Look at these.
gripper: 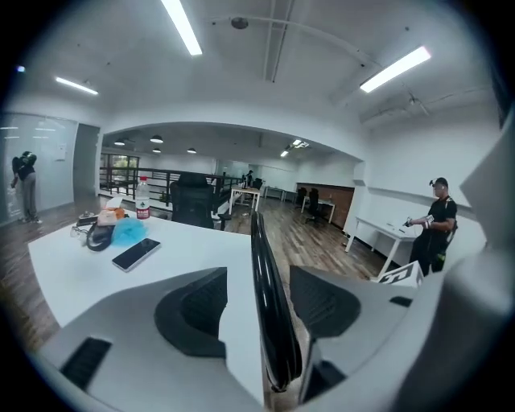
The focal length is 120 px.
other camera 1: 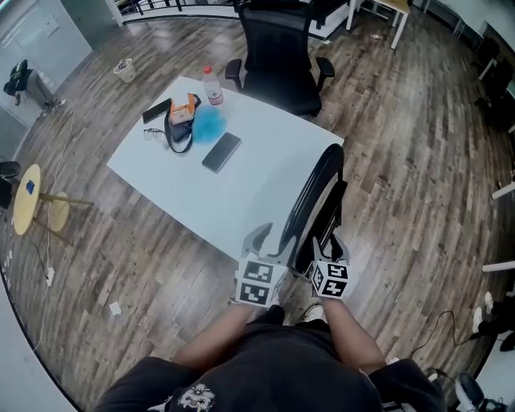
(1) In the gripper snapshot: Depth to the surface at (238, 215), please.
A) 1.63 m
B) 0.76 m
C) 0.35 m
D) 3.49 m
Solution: D
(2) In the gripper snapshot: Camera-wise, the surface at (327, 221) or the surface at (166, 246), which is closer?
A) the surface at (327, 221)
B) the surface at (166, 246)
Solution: B
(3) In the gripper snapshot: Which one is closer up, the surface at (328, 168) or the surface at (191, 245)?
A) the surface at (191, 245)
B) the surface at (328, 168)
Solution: A
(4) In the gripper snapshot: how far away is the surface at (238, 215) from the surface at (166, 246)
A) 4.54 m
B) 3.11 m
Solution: B
